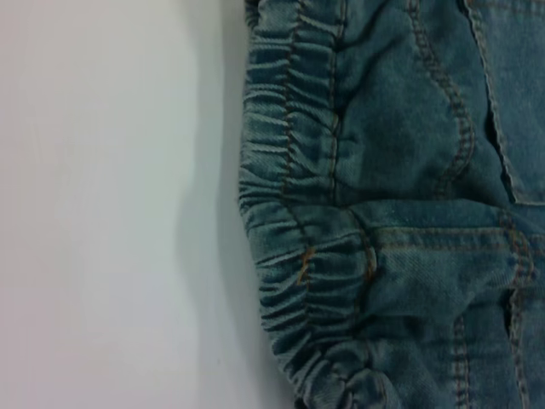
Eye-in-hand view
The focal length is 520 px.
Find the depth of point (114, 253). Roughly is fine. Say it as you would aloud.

eighteen centimetres

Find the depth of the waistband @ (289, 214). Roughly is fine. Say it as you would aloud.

twenty centimetres

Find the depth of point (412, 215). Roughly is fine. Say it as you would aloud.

twenty-one centimetres

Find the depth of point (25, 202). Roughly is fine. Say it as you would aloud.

seventeen centimetres

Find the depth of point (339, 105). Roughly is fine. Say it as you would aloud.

twenty-two centimetres

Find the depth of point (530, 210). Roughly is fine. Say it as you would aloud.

twenty-seven centimetres

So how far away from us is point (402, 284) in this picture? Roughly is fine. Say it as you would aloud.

twenty centimetres

